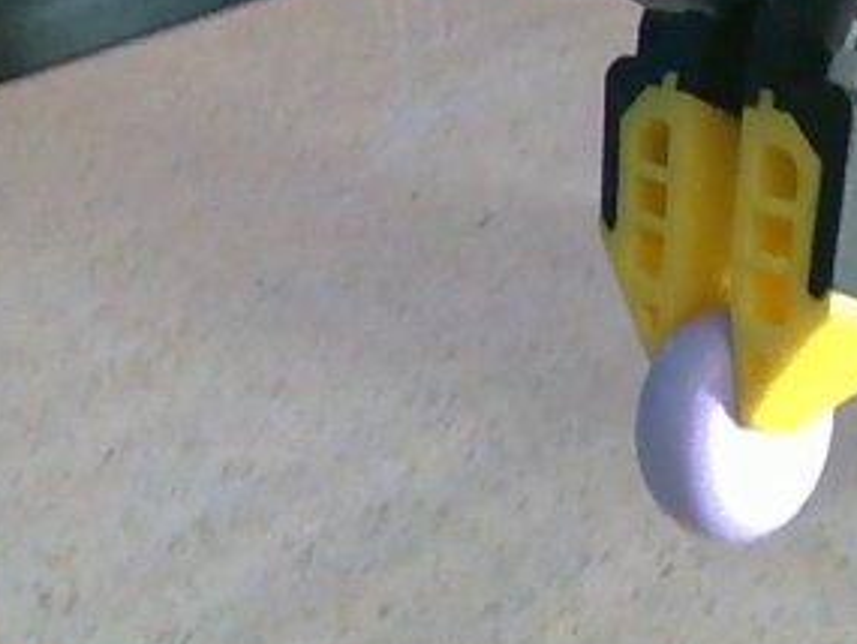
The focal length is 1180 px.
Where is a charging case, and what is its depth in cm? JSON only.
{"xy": [729, 446], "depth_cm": 23.1}
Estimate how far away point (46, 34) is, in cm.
67.7
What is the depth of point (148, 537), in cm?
39.6
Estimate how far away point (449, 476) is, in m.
0.418
